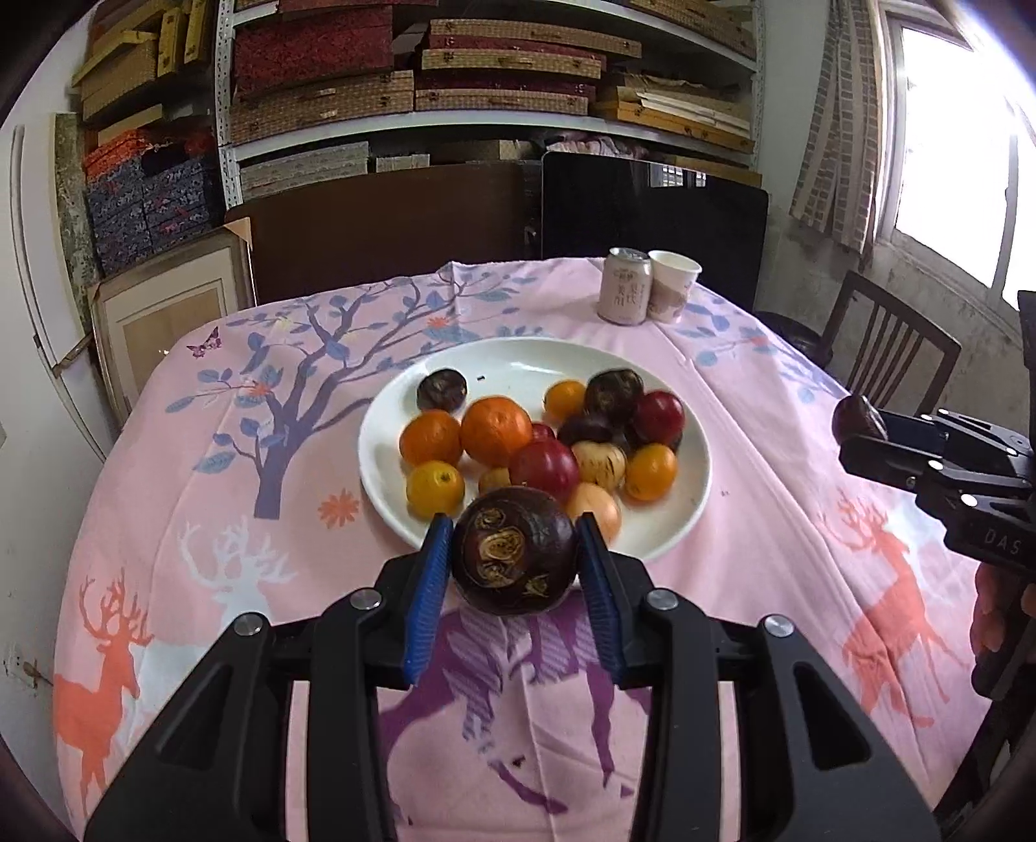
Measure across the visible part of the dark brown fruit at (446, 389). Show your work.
Real span ≈ 4.1 cm
Opposite edges: (417, 388), (467, 391)
Span in the image = √((467 - 417)² + (391 - 388)²) = 50 px
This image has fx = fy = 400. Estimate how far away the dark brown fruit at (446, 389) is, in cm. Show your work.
Distance = focal length × real span / span in the image = 400 × 4.1 / 50 = 32.8 cm
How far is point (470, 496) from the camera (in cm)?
26.3
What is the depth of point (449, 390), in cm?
32.1
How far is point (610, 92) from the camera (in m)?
0.949
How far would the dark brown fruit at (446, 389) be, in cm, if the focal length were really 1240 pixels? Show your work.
Distance = focal length × real span / span in the image = 1240 × 4.1 / 50 = 101.7 cm
